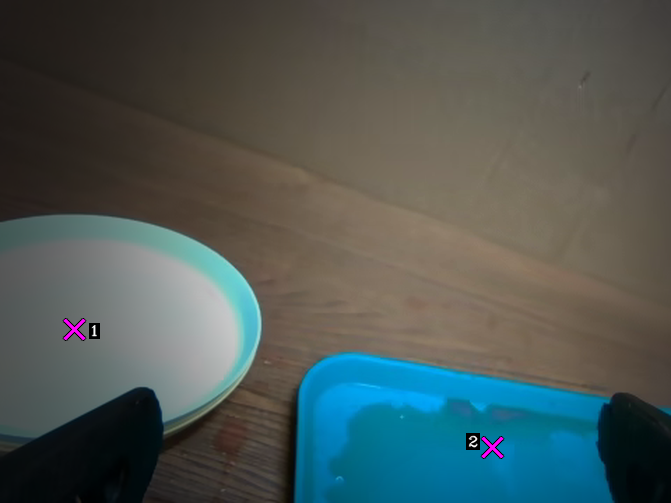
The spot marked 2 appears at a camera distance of 325 mm.
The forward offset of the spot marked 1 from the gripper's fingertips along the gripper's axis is 151 mm.
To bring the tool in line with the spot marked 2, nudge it right.
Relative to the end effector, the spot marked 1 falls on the left.
